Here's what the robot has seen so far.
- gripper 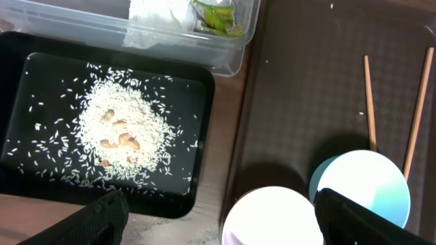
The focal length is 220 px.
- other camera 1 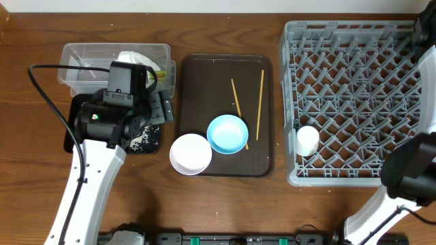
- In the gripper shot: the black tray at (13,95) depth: 29 cm
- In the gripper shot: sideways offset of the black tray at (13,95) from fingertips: 27 cm left
